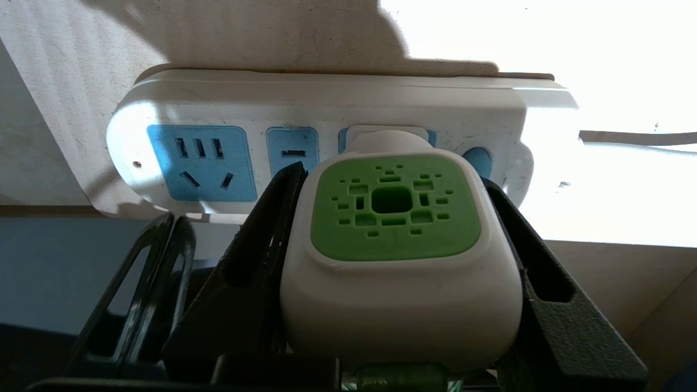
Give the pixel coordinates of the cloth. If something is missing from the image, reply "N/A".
N/A
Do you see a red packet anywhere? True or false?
false
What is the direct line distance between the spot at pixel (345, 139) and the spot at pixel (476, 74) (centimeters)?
around 5.5 cm
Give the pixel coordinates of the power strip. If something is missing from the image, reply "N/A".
(228, 111)
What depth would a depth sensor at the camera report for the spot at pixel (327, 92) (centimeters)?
around 12.5 cm
